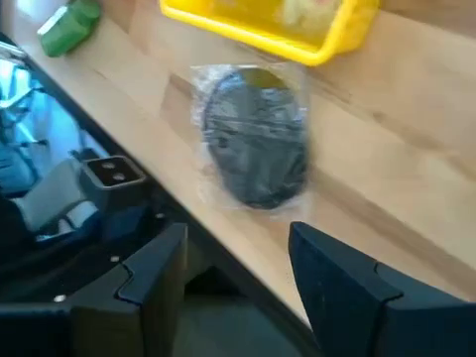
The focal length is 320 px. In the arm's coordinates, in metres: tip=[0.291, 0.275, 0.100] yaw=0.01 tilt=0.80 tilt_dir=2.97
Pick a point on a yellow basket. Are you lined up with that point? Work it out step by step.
Yellow basket: at (247, 19)
Spot straight below the gripper: (362, 182)
Offset right in the image: about -0.072 m
Offset up in the image: about 0.093 m
Image right, in the arm's axes = (cos(yaw), sin(yaw)) = (cos(0.01), sin(0.01)) = (1.000, 0.010)
Image up, in the arm's axes = (-sin(yaw), cos(yaw)) = (-0.010, 1.000)
Move = offset right * image right + offset up * image up = -0.072 * (1.000, 0.010) + 0.093 * (-0.010, 1.000) = (-0.073, 0.092) m
New position = tip + move = (0.291, 0.275) + (-0.073, 0.092) = (0.218, 0.367) m
Length of the move = sqrt((-0.073)^2 + 0.092^2) = 0.117 m
Lined up (within 0.02 m)? 0.117 >= 0.02, so no
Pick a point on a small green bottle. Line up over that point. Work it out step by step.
Small green bottle: at (68, 28)
Spot straight below the gripper: (362, 182)
Offset right in the image: about -0.296 m
Offset up in the image: about 0.119 m
Image right, in the arm's axes = (cos(yaw), sin(yaw)) = (cos(0.01), sin(0.01)) = (1.000, 0.010)
Image up, in the arm's axes = (-sin(yaw), cos(yaw)) = (-0.010, 1.000)
Move = offset right * image right + offset up * image up = -0.296 * (1.000, 0.010) + 0.119 * (-0.010, 1.000) = (-0.297, 0.116) m
New position = tip + move = (0.291, 0.275) + (-0.297, 0.116) = (-0.006, 0.391) m
Length of the move = sqrt((-0.297)^2 + 0.116^2) = 0.319 m
Lined up to begin with (within 0.02 m)? 0.319 >= 0.02, so no
